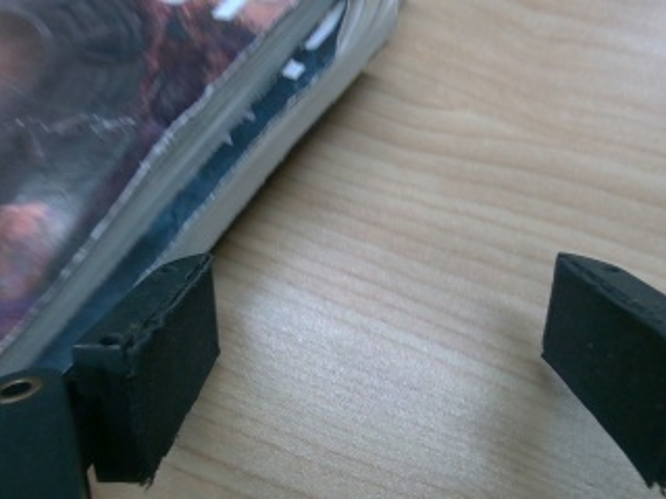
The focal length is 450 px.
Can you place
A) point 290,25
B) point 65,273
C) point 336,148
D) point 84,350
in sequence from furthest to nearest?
1. point 336,148
2. point 290,25
3. point 65,273
4. point 84,350

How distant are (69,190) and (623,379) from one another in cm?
10.4

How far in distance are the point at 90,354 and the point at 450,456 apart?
0.076 meters

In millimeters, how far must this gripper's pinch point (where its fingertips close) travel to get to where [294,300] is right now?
22

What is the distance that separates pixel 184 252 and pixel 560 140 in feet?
0.379

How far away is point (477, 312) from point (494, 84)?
3.23 inches

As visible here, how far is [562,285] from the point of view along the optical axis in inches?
3.32

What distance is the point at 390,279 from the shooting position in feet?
0.385

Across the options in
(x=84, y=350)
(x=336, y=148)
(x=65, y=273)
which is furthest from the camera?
(x=336, y=148)

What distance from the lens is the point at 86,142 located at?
95mm

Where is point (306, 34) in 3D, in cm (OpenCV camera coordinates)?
(-0.7, -5.5, 11.6)

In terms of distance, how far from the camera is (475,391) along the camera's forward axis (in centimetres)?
10.4

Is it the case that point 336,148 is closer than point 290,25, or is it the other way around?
point 290,25

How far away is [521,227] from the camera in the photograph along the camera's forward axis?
12.4cm

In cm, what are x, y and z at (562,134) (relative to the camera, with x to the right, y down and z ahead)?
(7.2, -3.6, 13.9)

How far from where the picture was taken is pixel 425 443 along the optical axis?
0.099m

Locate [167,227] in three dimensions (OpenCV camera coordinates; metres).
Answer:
(-0.034, -0.004, 0.093)

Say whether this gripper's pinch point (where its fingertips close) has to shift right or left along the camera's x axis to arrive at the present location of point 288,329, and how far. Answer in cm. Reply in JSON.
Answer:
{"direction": "left", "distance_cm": 2.2}

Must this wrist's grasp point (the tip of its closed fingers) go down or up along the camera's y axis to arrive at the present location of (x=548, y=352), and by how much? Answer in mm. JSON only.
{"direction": "down", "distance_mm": 17}

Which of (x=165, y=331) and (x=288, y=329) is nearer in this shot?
(x=165, y=331)

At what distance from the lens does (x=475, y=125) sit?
14.1 cm

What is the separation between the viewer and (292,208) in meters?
0.128

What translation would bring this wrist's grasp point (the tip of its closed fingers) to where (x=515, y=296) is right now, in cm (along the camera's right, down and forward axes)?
(3.5, 0.6, 0.3)

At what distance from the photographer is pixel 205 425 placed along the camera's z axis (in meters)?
0.102

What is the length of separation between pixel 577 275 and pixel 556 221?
0.050m

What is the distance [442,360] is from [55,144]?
0.321 ft

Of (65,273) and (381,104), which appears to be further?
(381,104)
